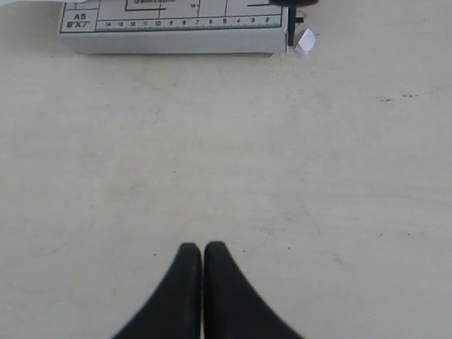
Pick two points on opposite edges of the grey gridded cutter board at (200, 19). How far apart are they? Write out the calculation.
Physical size ≈ 17.5 cm
Edges: (61, 19), (287, 19)
Apparent size = 287 - 61 = 226 px
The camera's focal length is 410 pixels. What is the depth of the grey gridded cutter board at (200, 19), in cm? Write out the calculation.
Depth = focal length · physical size / apparent size = 410 · 17.5 / 226 = 31.7 cm
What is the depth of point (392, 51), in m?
0.30
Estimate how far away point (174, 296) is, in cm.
8.7
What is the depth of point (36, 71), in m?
0.37
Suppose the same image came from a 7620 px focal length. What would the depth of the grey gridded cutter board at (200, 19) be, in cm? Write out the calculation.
Depth = focal length · physical size / apparent size = 7620 · 17.5 / 226 = 590.0 cm
